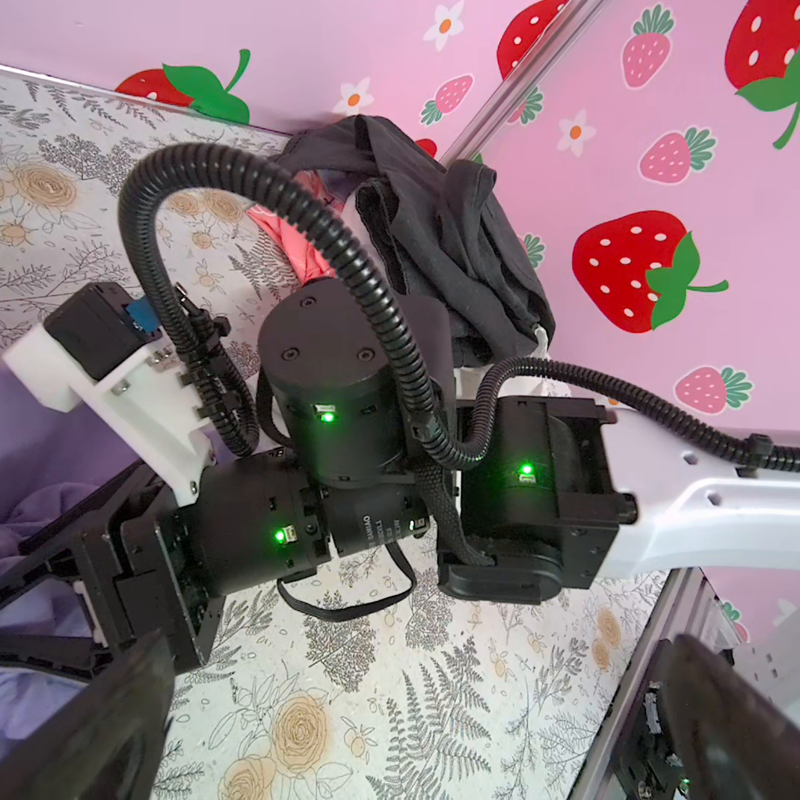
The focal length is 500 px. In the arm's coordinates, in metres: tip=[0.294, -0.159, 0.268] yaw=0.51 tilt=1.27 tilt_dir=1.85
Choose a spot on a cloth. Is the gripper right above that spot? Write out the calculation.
Cloth: at (440, 231)
Going straight down, the gripper lands at: (110, 787)
Error right in the picture ≈ 0.113 m
Error up in the picture ≈ 0.379 m
Picture right, in the arm's axes = (cos(yaw), sin(yaw)) = (cos(0.51), sin(0.51)) = (0.873, 0.488)
Picture up, in the arm's axes = (-sin(yaw), cos(yaw)) = (-0.488, 0.873)
Move = error right × picture right + error up × picture up = 0.113 × (0.873, 0.488) + 0.379 × (-0.488, 0.873) = (-0.086, 0.386) m
Goal = tip + move = (0.294, -0.159) + (-0.086, 0.386) = (0.208, 0.227) m
Length of the move = √((-0.086)² + 0.386²) = 0.395 m
Lined up (within 0.02 m)? 0.395 ≥ 0.02, so no
